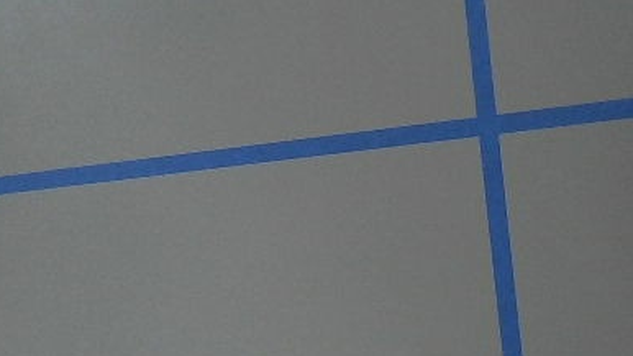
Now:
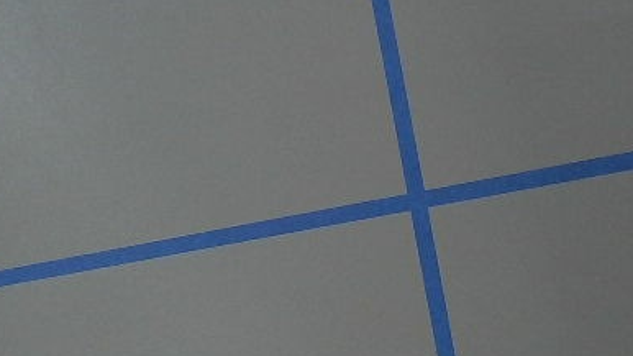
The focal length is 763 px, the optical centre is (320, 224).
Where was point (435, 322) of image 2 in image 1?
[496, 261]
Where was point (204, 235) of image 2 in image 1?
[244, 149]
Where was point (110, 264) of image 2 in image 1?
[137, 176]
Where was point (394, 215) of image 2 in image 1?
[460, 140]
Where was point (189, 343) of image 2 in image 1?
[221, 268]
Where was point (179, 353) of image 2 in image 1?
[210, 278]
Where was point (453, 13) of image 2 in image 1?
out of view
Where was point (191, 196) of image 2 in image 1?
[232, 104]
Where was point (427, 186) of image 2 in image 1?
[499, 110]
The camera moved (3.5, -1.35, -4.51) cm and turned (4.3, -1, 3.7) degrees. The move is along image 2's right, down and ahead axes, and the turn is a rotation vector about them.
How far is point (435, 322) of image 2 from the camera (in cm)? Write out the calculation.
Same point in image 1: (496, 261)
Lens distortion: small
Corrected for the turn = (496, 261) rotated by (-4.3, 1, -3.7) degrees = (515, 307)
Disparity in x = 515 − 435 = 80 px
Pixels from centre = 515 − 320 = 195 px
Depth = (focal length × move right − pixels from centre × move ahead) / disparity = (763 × 3.5 − 195 × (-4.51)) / 80 = (2670.5 − (-879.45)) / 80 = 3549.95 / 80 = 44.4 cm
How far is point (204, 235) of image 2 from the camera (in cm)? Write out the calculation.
Same point in image 1: (244, 149)
Lens distortion: small
Corrected for the turn = (244, 149) rotated by (-4.3, 1, -3.7) degrees = (255, 211)
Disparity in x = 255 − 204 = 51 px
Pixels from centre = 255 − 320 = -65 px
Depth = (focal length × move right − pixels from centre × move ahead) / disparity = (763 × 3.5 − (-65) × (-4.51)) / 51 = (2670.5 − 293.15) / 51 = 2377.35 / 51 = 46.6 cm
